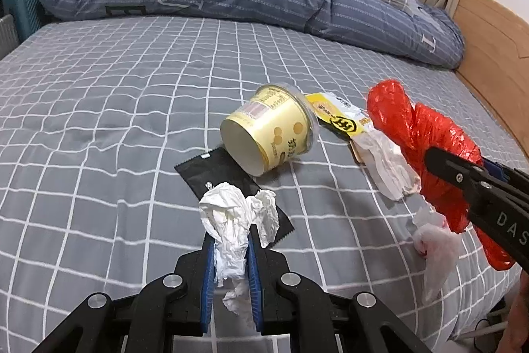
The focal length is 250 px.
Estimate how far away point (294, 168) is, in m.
0.270
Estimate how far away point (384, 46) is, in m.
0.679
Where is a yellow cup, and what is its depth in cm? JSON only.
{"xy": [275, 126], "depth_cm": 21.2}
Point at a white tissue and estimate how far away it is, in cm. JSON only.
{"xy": [394, 178], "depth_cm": 24.5}
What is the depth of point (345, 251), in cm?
20.5
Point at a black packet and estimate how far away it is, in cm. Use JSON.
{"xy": [202, 172], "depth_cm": 23.9}
